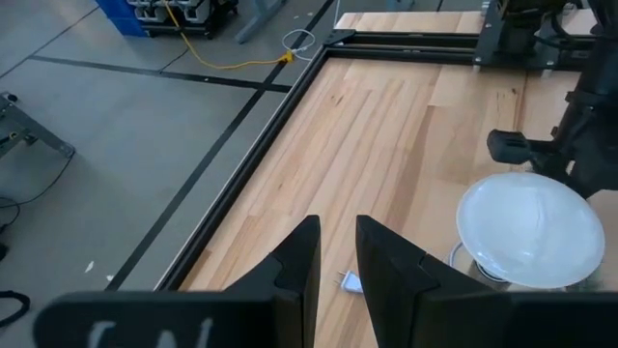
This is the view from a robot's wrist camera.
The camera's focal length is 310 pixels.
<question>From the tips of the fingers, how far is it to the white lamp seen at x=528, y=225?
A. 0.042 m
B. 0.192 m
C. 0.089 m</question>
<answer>B.</answer>
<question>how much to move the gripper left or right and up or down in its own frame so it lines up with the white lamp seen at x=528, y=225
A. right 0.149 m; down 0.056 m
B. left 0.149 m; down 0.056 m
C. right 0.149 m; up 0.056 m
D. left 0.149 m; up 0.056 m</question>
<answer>A.</answer>
